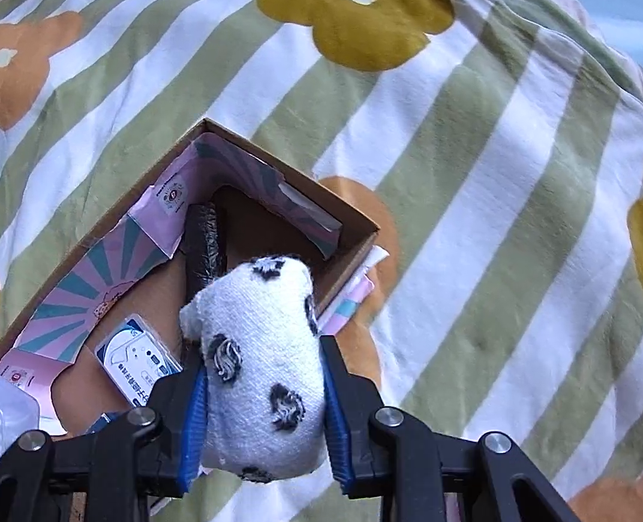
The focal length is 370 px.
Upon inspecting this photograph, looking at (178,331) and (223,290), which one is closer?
(223,290)

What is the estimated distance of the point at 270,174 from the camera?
259 millimetres

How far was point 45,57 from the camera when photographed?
33.3 centimetres

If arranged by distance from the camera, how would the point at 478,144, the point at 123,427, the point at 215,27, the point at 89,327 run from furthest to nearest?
the point at 215,27 > the point at 478,144 > the point at 89,327 > the point at 123,427

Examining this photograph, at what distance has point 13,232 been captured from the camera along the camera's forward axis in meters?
0.303

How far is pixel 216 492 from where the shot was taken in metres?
0.252

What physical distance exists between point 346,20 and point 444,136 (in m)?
0.177

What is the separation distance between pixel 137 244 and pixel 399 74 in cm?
30.0

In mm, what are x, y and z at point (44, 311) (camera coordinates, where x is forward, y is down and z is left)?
(212, 40, 202)

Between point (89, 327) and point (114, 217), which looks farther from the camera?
point (89, 327)

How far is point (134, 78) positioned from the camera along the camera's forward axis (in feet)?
1.156

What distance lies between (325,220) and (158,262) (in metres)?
0.152

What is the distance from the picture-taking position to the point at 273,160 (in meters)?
0.246

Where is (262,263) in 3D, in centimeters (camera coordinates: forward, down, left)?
(10.7, 0.1, 1.7)

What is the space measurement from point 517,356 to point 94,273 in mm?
366

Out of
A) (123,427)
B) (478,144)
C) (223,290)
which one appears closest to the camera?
(123,427)

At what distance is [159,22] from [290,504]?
55.4 centimetres

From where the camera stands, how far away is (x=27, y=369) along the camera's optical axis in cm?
21.9

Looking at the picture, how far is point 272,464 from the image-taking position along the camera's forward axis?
0.083 metres

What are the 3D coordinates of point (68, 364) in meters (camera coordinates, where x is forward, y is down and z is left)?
(0.260, 0.096, 0.221)

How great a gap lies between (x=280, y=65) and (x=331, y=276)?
9.66 inches

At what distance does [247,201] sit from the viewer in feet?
1.069

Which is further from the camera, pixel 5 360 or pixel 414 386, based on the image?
pixel 414 386
